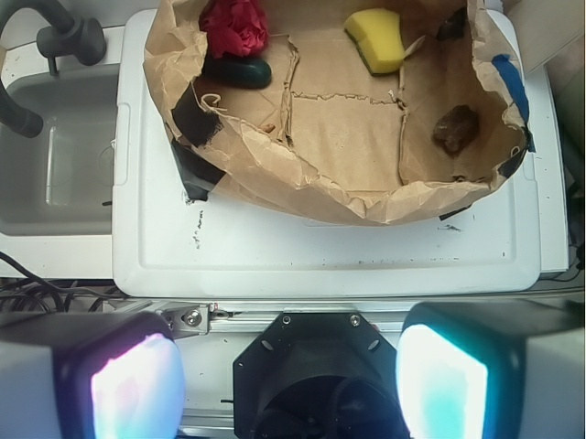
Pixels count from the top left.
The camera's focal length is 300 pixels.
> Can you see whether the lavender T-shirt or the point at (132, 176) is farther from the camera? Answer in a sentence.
I can't see the lavender T-shirt here.
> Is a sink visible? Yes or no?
yes
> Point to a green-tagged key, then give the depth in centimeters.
I'd need a view that shows the green-tagged key, and this one doesn't.
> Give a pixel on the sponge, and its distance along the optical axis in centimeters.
(375, 38), 25.8cm
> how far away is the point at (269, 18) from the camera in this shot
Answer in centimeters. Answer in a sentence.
The depth is 28.4cm.
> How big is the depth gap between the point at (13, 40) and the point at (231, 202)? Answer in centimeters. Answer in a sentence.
That's about 4.5cm.
